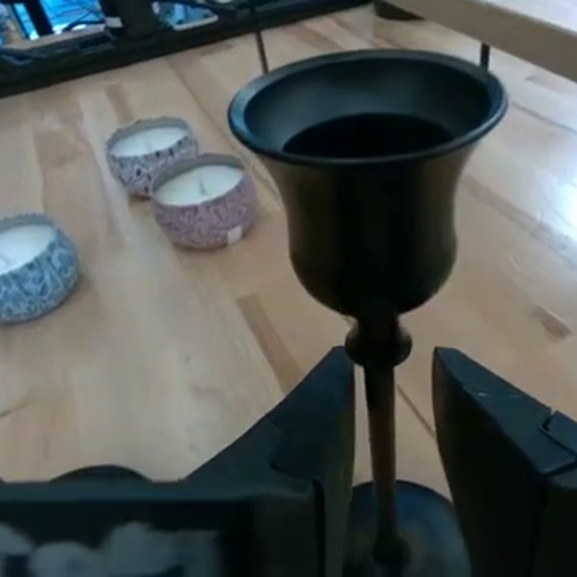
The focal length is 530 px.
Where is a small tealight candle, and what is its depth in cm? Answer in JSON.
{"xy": [202, 189], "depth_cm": 30.5}
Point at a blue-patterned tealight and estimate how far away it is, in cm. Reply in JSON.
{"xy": [10, 266], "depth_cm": 26.3}
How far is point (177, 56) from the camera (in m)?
0.556
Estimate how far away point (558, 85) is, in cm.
43.0
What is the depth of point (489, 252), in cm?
29.0
